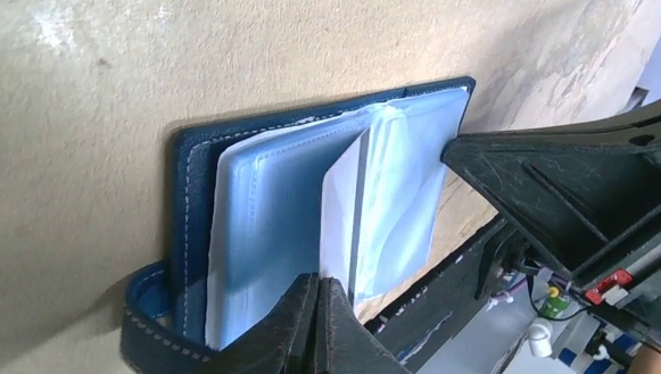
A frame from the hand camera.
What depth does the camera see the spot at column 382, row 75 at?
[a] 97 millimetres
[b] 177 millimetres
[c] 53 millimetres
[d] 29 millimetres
[b] 177 millimetres
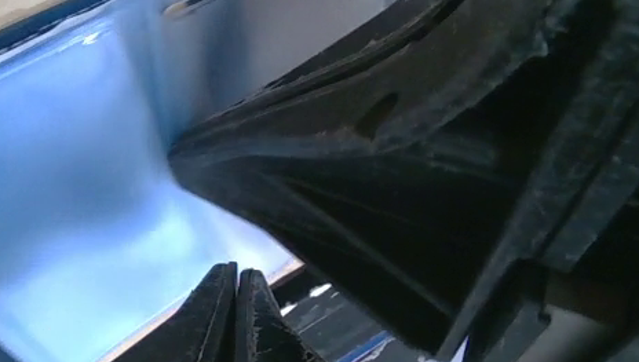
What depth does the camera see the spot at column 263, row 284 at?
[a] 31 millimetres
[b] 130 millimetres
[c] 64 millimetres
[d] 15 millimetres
[b] 130 millimetres
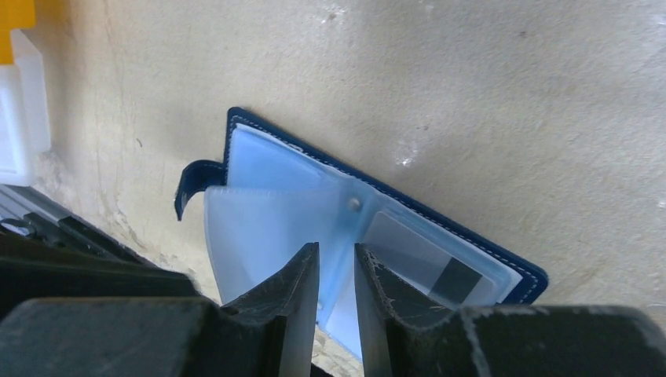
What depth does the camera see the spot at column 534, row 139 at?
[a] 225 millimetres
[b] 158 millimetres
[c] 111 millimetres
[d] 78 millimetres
[c] 111 millimetres
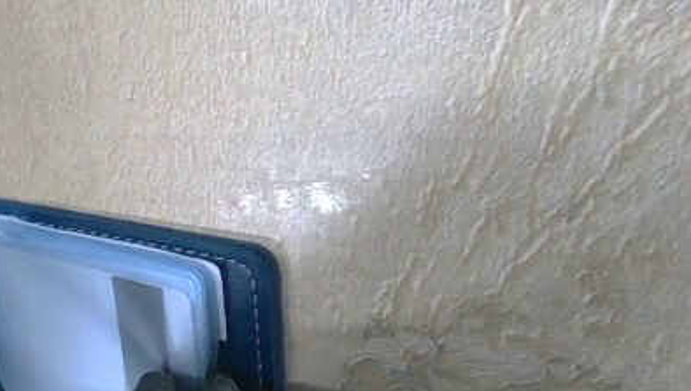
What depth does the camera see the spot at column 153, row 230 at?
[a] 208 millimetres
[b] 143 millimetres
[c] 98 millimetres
[b] 143 millimetres
